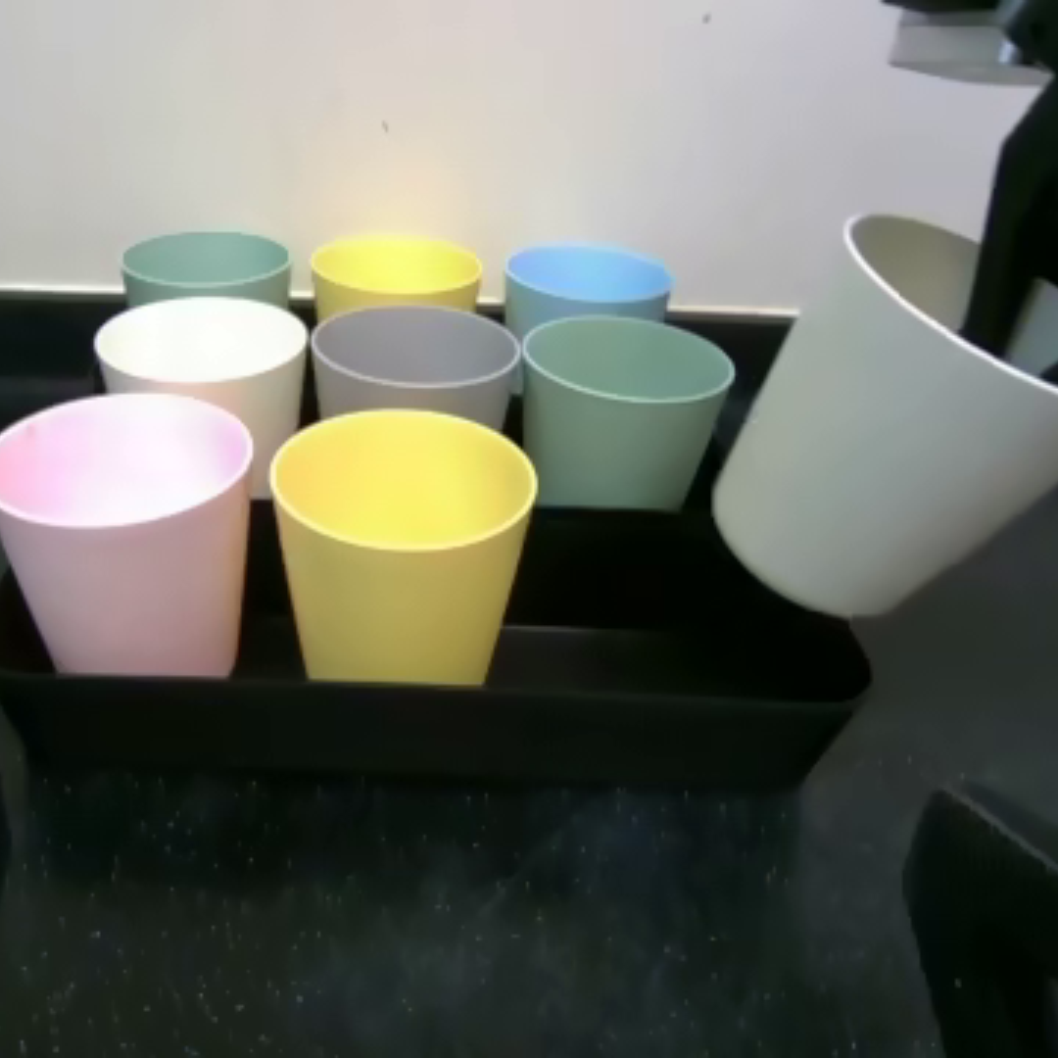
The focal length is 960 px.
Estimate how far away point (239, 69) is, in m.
0.424
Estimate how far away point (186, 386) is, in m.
0.316
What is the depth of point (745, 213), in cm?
46.9
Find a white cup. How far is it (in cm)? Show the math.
Pixel: (915, 415)
Endpoints: (774, 364), (1036, 498)
Apparent size = √((1036 - 774)² + (498 - 364)²) = 294 px
Real size ≈ 6.4 cm
Depth = focal length × real size / apparent size = 960 × 6.4 / 294 = 20.9 cm
